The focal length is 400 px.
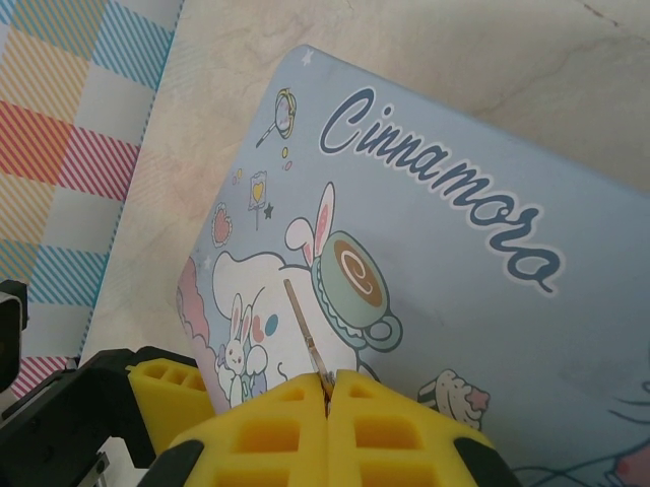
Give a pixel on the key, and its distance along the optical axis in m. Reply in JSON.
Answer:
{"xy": [304, 327], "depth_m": 0.125}

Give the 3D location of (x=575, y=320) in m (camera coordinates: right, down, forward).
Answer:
(0.054, 0.016, 0.083)

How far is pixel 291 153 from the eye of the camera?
0.481ft

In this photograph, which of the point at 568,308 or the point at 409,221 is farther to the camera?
the point at 409,221

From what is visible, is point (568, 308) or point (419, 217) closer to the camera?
point (568, 308)

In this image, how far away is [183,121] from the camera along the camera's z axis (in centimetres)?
43.7

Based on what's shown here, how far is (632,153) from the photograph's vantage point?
129 mm

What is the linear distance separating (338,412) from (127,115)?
621 millimetres

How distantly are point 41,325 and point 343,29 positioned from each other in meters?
0.599

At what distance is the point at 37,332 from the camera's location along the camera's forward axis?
23.04 inches

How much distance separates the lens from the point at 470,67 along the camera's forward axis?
0.181 meters

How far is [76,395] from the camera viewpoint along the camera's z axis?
18.9 cm

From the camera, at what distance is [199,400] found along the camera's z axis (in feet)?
0.618

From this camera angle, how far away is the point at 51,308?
1.929 feet

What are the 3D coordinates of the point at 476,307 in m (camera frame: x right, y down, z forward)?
(0.038, 0.015, 0.096)

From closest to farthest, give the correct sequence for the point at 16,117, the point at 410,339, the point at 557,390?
the point at 557,390
the point at 410,339
the point at 16,117

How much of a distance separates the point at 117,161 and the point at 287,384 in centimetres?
60.3

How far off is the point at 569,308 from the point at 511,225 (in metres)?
0.022
